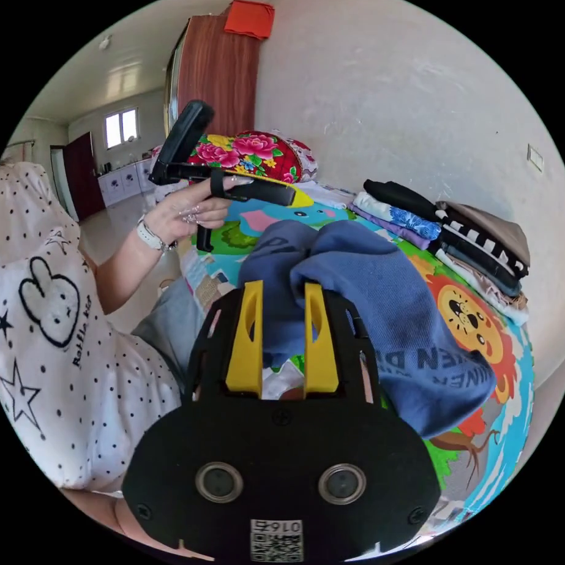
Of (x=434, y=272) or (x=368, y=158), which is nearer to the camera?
(x=434, y=272)

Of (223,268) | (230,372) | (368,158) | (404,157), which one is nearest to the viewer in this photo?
(230,372)

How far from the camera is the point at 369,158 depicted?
0.732 metres

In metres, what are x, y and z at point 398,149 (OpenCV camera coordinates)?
(0.578, -0.664, 0.592)

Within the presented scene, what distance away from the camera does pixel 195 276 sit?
0.377 meters

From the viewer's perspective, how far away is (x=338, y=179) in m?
0.943

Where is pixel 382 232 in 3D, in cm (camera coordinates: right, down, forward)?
(36.6, -18.1, 55.4)

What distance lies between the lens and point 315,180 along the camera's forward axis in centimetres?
103.8

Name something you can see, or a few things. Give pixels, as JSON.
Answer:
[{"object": "dark blue long sleeve", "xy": [377, 304]}]

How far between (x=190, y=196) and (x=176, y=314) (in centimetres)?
35.4

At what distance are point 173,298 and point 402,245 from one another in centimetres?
74.3

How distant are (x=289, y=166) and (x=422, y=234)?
74.9cm

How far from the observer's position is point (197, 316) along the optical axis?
435 millimetres

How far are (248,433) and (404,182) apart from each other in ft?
3.427

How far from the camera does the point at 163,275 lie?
1.215 m

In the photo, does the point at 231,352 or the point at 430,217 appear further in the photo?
the point at 430,217

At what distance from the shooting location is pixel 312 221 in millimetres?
539

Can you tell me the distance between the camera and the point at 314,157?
970mm
